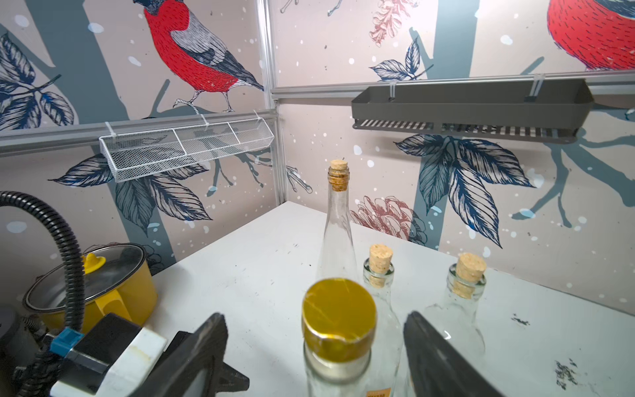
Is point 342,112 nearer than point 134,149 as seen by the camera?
No

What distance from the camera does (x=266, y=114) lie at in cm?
81.7

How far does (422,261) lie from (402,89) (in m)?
0.427

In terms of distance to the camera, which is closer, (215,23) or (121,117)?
(121,117)

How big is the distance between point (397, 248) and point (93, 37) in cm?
87.4

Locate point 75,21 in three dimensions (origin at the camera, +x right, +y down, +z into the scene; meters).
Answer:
(-0.487, -0.331, 0.451)

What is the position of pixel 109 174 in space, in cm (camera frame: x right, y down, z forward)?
(-49.9, -5.0, 53.7)

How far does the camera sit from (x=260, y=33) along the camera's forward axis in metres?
0.776

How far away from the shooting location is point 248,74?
30.58 inches

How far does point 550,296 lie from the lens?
0.500 metres

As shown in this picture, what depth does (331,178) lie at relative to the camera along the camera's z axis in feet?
0.952

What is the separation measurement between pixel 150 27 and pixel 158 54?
0.172 ft

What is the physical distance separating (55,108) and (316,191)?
2.341ft

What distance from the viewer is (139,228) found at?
0.609 metres

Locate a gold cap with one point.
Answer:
(339, 315)

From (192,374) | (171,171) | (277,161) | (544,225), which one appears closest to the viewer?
(192,374)

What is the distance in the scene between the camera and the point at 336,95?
68.6 centimetres

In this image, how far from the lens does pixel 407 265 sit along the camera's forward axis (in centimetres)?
60.0
